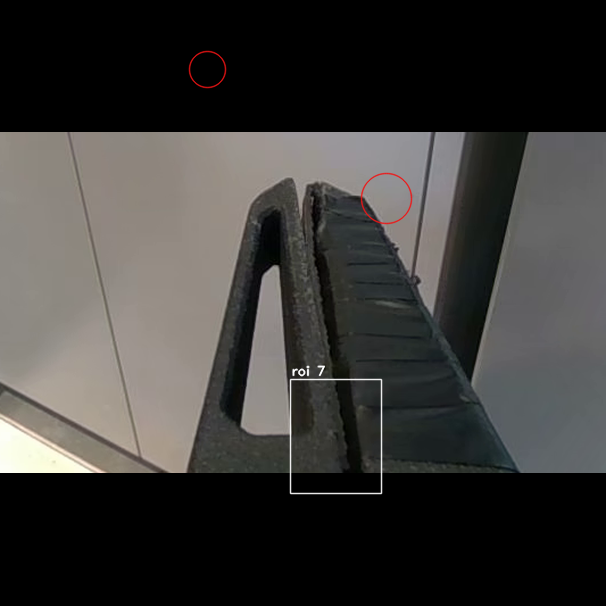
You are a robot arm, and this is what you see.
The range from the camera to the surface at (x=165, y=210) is 61.2 cm.
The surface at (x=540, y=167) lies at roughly 37.1 cm from the camera.
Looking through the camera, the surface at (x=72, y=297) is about 78.0 cm away.
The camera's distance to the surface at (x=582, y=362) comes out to 43.2 cm.
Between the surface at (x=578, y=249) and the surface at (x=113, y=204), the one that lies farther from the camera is the surface at (x=113, y=204).
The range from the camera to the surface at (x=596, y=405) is 44.7 cm.
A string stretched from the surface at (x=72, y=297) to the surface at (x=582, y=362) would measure 54.2 cm.
